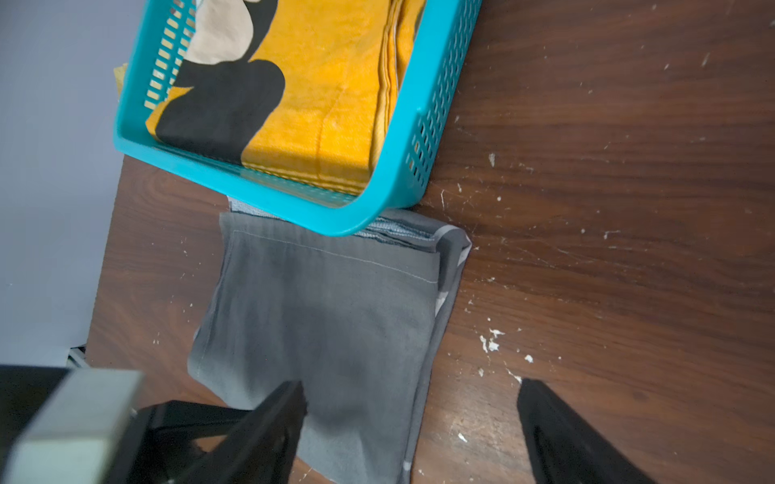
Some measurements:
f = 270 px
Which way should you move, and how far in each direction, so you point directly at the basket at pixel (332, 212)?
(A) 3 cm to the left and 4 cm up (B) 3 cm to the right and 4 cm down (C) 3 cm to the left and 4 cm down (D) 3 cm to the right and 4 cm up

A

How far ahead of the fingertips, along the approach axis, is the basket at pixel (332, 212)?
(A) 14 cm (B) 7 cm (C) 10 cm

B

